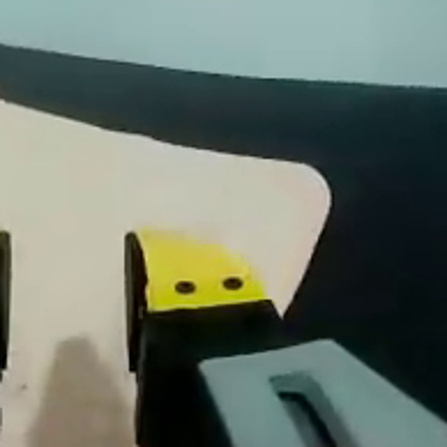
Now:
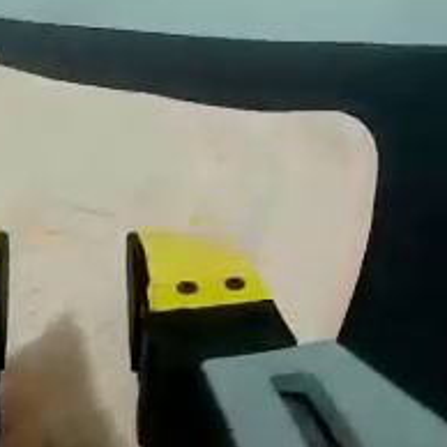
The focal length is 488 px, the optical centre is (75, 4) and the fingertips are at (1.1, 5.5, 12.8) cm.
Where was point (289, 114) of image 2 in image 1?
[256, 160]
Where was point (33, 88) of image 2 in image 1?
[20, 120]
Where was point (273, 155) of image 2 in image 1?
[235, 198]
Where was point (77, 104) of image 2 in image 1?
[59, 138]
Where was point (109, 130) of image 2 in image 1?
[87, 164]
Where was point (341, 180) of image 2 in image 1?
[292, 223]
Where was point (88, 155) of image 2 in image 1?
[67, 187]
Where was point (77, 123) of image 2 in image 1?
[57, 156]
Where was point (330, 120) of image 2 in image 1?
[290, 169]
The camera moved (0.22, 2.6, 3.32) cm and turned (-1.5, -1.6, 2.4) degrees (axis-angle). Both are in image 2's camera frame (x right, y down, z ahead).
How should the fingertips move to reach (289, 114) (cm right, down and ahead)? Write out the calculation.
In image 1: (256, 160)
Lens distortion: too large to triangulate
Depth by eye: about 29.5 cm
Right of the camera: about 14.1 cm
Down from the camera: about 7.3 cm
From the fingertips = (right, down, depth) - fingertips = (14.1, 7.3, 29.5) - (1.1, 5.5, 12.8) = (13.0, 1.8, 16.7) cm
Between the fingers? no
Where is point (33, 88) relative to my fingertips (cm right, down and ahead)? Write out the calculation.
In image 1: (20, 120)
Lens distortion: too large to triangulate
Depth by eye: about 38.9 cm
Right of the camera = (x - centre x) * depth / focal length = (33 - 75) * 38.9 / 488 = -3.3 cm
Down from the camera = (y - centre y) * depth / focal length = (88 - 4) * 38.9 / 488 = 6.7 cm
From the fingertips = (right, down, depth) - fingertips = (-3.3, 6.7, 38.9) - (1.1, 5.5, 12.8) = (-4.4, 1.2, 26.1) cm
Between the fingers? no
